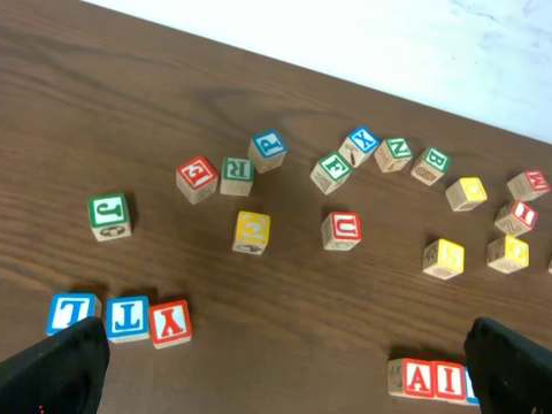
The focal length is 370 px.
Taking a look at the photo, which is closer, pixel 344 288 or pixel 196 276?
pixel 196 276

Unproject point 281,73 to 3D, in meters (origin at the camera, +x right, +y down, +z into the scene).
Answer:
(0.007, -0.176, 0.491)

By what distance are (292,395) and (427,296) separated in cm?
17.7

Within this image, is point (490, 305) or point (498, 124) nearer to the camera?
point (490, 305)

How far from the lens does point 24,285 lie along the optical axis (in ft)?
1.04

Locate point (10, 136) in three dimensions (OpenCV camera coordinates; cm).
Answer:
(-26.1, -7.0, 37.1)

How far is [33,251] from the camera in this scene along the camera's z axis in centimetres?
32.9

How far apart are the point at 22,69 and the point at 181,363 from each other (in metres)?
0.35

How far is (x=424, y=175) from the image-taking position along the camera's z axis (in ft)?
1.48

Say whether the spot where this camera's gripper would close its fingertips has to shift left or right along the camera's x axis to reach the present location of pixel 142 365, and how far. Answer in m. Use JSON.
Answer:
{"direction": "left", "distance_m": 0.111}

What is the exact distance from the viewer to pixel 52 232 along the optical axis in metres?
0.34

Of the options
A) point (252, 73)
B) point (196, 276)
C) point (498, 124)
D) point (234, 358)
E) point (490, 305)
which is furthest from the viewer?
point (498, 124)

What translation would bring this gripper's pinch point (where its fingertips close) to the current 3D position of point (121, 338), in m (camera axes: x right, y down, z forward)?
(-0.122, 0.069, 0.197)

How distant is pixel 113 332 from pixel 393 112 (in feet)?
1.40

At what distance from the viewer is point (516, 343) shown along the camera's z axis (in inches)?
2.94

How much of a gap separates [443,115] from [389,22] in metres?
0.17

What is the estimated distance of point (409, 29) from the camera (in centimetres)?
43.9

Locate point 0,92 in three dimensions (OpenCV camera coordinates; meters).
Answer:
(-0.286, -0.119, 0.390)

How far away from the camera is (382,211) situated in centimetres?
42.9

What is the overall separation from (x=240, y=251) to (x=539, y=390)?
1.025 ft

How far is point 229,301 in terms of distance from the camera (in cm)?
34.7

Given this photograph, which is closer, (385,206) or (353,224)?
(353,224)

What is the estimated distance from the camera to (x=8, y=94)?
1.283ft

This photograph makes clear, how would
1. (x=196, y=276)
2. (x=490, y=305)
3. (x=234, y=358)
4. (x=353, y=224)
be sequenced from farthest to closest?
1. (x=490, y=305)
2. (x=353, y=224)
3. (x=196, y=276)
4. (x=234, y=358)

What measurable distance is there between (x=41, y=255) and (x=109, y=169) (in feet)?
0.33

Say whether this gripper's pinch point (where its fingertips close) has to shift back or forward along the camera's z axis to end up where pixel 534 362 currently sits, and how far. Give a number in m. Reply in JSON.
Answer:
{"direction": "back", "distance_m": 0.027}

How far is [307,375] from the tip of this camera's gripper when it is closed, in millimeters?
266
